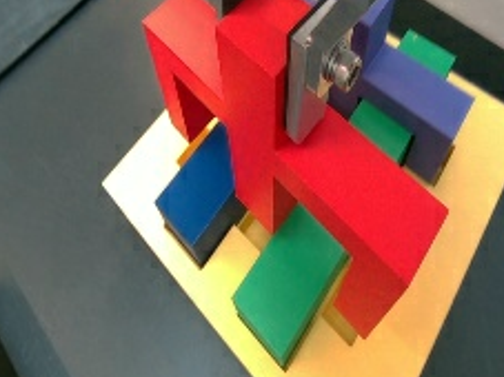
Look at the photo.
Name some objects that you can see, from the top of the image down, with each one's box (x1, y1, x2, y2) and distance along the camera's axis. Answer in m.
green block: [400, 31, 455, 78]; 0.252 m
purple block: [337, 44, 473, 182]; 0.212 m
green block: [351, 100, 413, 164]; 0.226 m
blue block: [155, 124, 244, 266]; 0.222 m
green block: [233, 206, 346, 368]; 0.196 m

